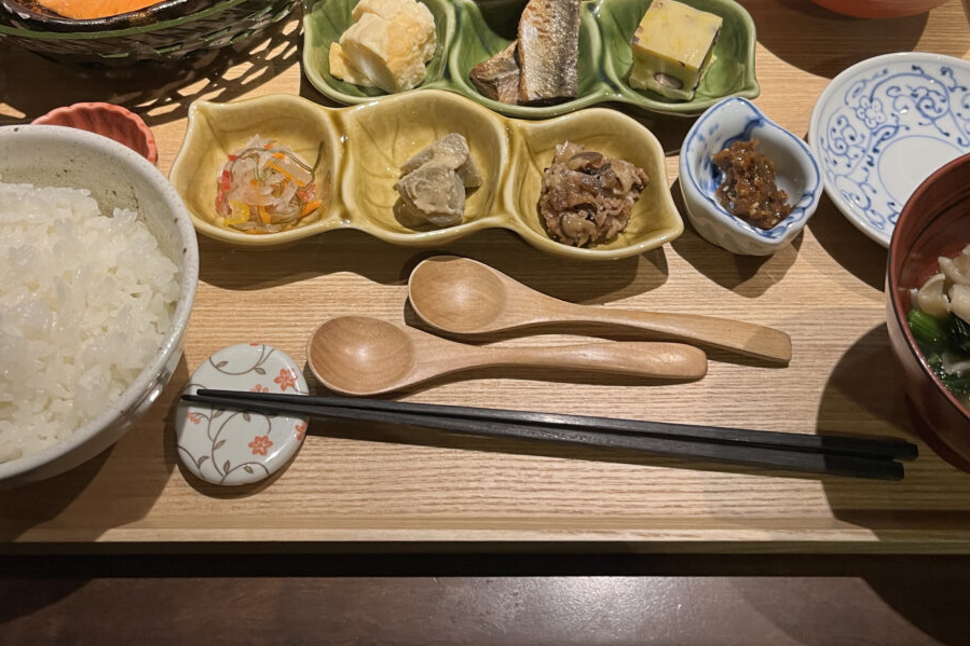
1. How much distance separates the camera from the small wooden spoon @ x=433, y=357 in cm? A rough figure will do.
29
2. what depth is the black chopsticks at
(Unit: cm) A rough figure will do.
28
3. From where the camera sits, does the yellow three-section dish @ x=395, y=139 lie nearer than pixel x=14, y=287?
no
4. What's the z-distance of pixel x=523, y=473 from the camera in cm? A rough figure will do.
28
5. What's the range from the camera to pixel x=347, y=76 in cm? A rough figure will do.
35
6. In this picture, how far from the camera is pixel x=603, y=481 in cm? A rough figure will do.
28
